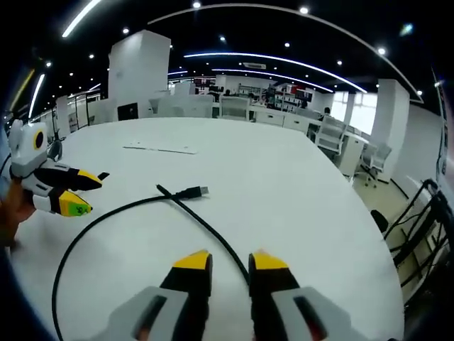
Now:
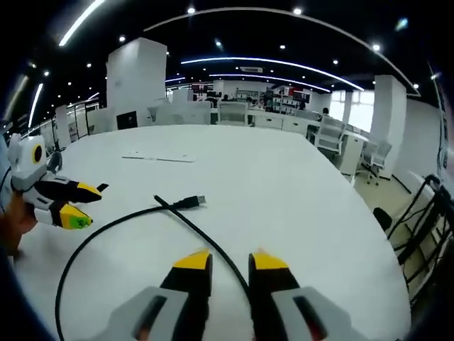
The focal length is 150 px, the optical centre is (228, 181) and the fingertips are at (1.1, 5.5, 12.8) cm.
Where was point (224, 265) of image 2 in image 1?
[227, 256]
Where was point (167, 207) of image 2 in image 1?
[169, 196]
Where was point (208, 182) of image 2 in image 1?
[209, 175]
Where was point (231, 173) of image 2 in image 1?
[233, 166]
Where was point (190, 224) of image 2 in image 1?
[193, 214]
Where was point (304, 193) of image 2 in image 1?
[305, 190]
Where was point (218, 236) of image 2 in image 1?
[221, 227]
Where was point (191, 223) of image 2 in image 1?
[193, 213]
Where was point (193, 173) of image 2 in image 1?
[194, 165]
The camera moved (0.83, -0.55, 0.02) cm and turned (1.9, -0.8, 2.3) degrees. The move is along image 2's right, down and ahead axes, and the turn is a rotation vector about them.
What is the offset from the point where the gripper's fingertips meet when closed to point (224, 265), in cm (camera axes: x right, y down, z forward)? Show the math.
In image 1: (227, 256)
Lens distortion: too large to triangulate
Depth by eye ≈ 14.7 cm
Right of the camera ≈ -0.4 cm
Down from the camera ≈ 9.3 cm
From the fingertips = (right, down, depth) - fingertips = (-0.4, 9.3, 14.7) - (1.1, 5.5, 12.8) = (-1.5, 3.8, 1.9) cm
Would the fingertips close on that exact spot? no
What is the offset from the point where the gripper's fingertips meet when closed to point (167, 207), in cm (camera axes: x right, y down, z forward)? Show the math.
In image 1: (169, 196)
Lens distortion: small
Without the rotation = (169, 196) rotated by (-1.9, 0.8, -2.3) degrees = (172, 203)
Disparity in x = 172 - 167 = 5 px, too small to triangulate
Depth by eye ≈ 21.5 cm
Right of the camera ≈ -9.4 cm
Down from the camera ≈ 4.0 cm
From the fingertips = (right, down, depth) - fingertips = (-9.4, 4.0, 21.5) - (1.1, 5.5, 12.8) = (-10.5, -1.5, 8.7) cm
Would the fingertips close on that exact spot? no
